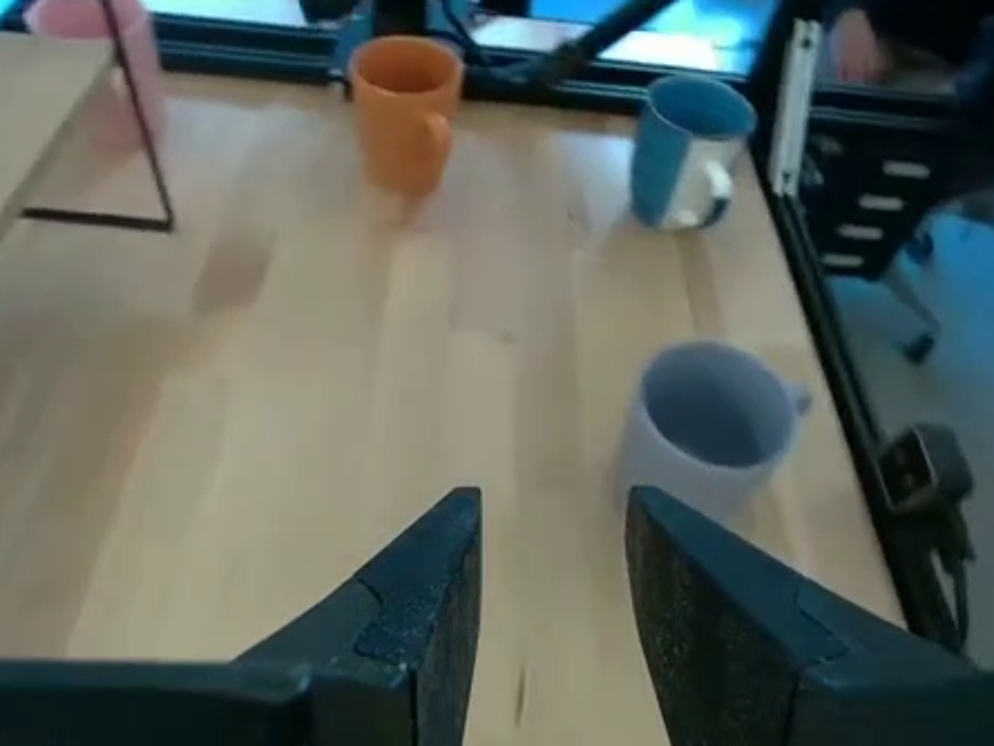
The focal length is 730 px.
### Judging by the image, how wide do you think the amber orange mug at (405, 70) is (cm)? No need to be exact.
8 cm.

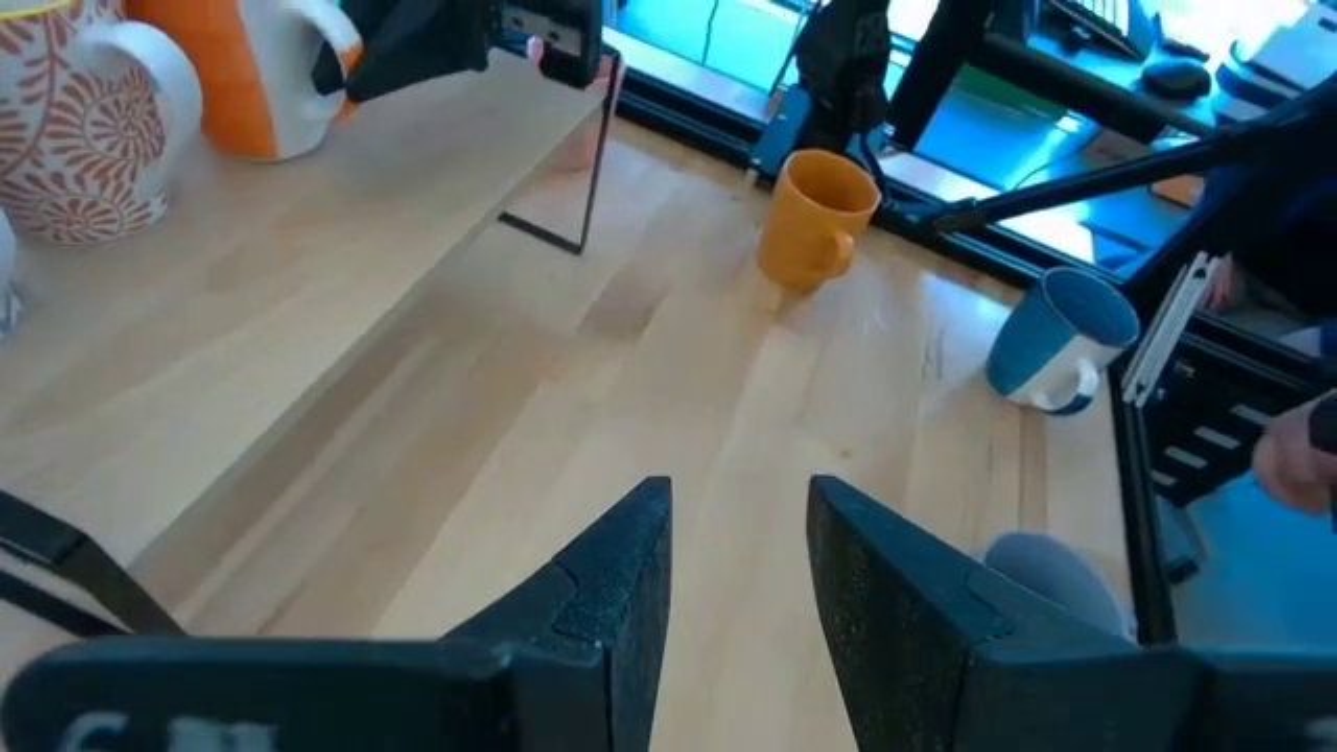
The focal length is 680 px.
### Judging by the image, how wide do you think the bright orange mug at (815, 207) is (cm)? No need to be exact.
8 cm.

